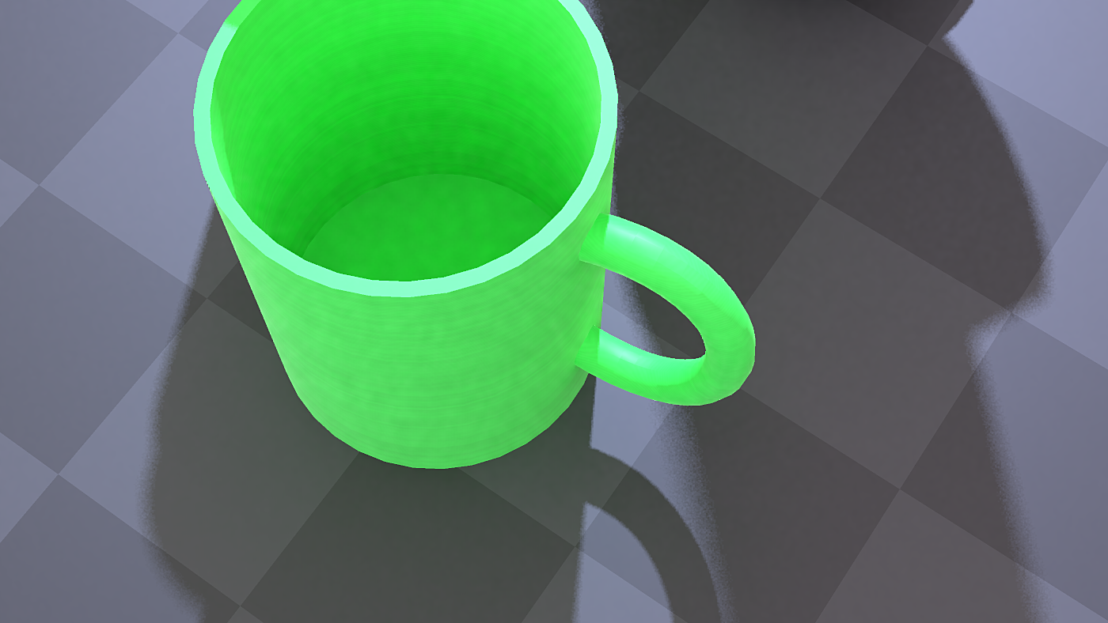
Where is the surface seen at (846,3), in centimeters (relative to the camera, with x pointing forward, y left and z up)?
(42.5, -7.6, 8.1)

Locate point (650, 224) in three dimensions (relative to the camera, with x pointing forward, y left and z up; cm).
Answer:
(40.0, -2.4, 2.2)

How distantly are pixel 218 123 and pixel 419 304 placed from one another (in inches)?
2.16

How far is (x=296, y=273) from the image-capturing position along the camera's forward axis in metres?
0.28

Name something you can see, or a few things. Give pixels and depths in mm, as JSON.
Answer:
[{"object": "mug", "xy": [437, 193], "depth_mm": 398}]

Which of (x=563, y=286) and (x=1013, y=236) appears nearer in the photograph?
(x=563, y=286)

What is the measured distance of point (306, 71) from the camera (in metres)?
0.34

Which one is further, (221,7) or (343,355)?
(221,7)

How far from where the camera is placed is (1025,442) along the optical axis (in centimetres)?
37.8

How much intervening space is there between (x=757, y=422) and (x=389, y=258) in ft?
0.32

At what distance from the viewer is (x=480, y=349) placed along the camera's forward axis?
1.023 ft

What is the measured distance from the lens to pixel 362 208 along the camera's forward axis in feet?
1.30

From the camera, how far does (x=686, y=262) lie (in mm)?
301

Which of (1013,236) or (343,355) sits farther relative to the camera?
(1013,236)

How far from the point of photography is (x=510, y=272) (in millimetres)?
286

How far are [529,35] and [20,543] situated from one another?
6.44 inches

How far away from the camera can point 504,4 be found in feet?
1.06

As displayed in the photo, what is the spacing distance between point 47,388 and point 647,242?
162 mm
